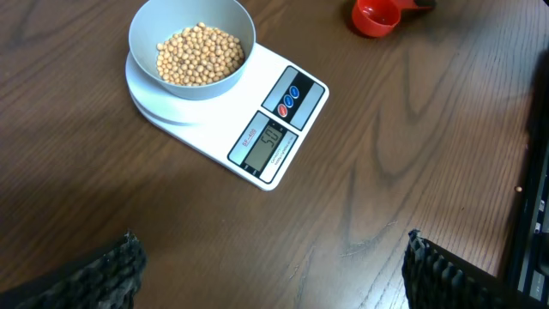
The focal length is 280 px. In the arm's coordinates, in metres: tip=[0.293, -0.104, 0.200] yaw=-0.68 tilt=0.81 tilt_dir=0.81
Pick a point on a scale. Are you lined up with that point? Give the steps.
Scale: at (246, 127)
Spot straight below the gripper: (258, 256)
Gap right in the image ≈ -0.018 m
Gap up in the image ≈ 0.135 m
Image right, in the arm's axes = (cos(yaw), sin(yaw)) = (cos(-0.68), sin(-0.68)) = (0.778, -0.629)
Image up, in the arm's axes = (-sin(yaw), cos(yaw)) = (0.629, 0.778)
Move = gap right × image right + gap up × image up = -0.018 × (0.778, -0.629) + 0.135 × (0.629, 0.778) = (0.071, 0.116) m
New position = tip + move = (0.293, -0.104) + (0.071, 0.116) = (0.364, 0.012) m
Length of the move = √(0.071² + 0.116²) = 0.136 m
Lined up (within 0.02 m)? 0.136 ≥ 0.02, so no
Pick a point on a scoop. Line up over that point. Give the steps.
Scoop: at (371, 15)
Spot straight below the gripper: (258, 256)
Gap right in the image ≈ 0.154 m
Gap up in the image ≈ 0.331 m
Image right, in the arm's axes = (cos(yaw), sin(yaw)) = (cos(-0.68), sin(-0.68)) = (0.778, -0.629)
Image up, in the arm's axes = (-sin(yaw), cos(yaw)) = (0.629, 0.778)
Move = gap right × image right + gap up × image up = 0.154 × (0.778, -0.629) + 0.331 × (0.629, 0.778) = (0.328, 0.161) m
New position = tip + move = (0.293, -0.104) + (0.328, 0.161) = (0.621, 0.057) m
Length of the move = √(0.328² + 0.161²) = 0.365 m
Lined up before moving (within 0.02 m)? 0.365 ≥ 0.02, so no
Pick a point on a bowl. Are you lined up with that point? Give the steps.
Bowl: at (165, 16)
Spot straight below the gripper: (258, 256)
Gap right in the image ≈ -0.109 m
Gap up in the image ≈ 0.238 m
Image right, in the arm's axes = (cos(yaw), sin(yaw)) = (cos(-0.68), sin(-0.68)) = (0.778, -0.629)
Image up, in the arm's axes = (-sin(yaw), cos(yaw)) = (0.629, 0.778)
Move = gap right × image right + gap up × image up = -0.109 × (0.778, -0.629) + 0.238 × (0.629, 0.778) = (0.065, 0.254) m
New position = tip + move = (0.293, -0.104) + (0.065, 0.254) = (0.358, 0.150) m
Length of the move = √(0.065² + 0.254²) = 0.262 m
Lined up (within 0.02 m)? 0.262 ≥ 0.02, so no
